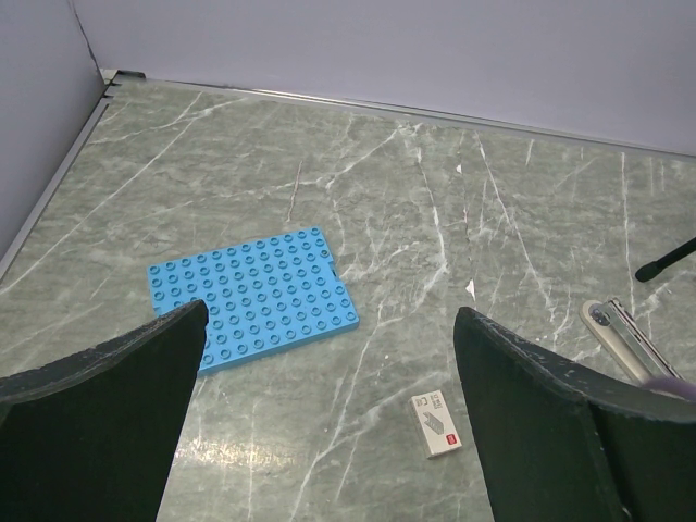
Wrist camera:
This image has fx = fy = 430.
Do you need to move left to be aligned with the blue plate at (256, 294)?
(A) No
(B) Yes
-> B
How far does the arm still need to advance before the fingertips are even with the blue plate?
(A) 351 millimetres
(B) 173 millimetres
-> B
